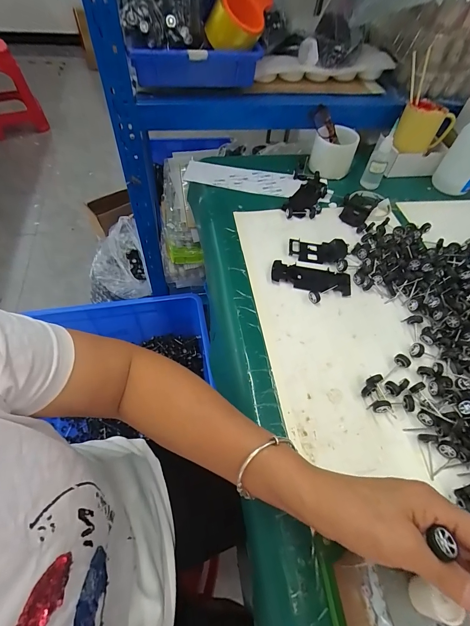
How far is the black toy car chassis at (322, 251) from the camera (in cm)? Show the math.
Opposite edges: (288, 252), (348, 251)
True span ≈ 10.0 cm
Span in the image = √((348 - 288)² + (252 - 251)²) = 60 px
Focal length ≈ 310 px
Depth = focal length · true span / span in the image = 310 · 10.0 / 60 = 51.7 cm
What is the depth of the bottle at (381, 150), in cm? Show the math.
Opposite edges: (399, 118), (364, 188)
True span ≈ 15.8 cm
Span in the image = √((399 - 364)² + (188 - 118)²) = 78 px
Depth = focal length · true span / span in the image = 310 · 15.8 / 78 = 62.8 cm
